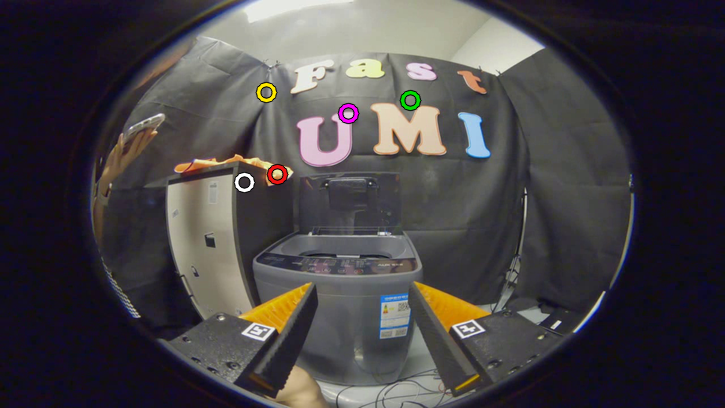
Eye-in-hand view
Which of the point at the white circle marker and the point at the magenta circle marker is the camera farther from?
The point at the magenta circle marker

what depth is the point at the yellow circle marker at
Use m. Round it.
0.80 meters

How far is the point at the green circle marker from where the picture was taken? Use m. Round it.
0.78 meters

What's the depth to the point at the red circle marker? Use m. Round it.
0.47 meters

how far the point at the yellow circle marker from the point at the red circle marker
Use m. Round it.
0.88 meters

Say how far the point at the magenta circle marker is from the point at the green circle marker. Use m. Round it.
0.34 meters

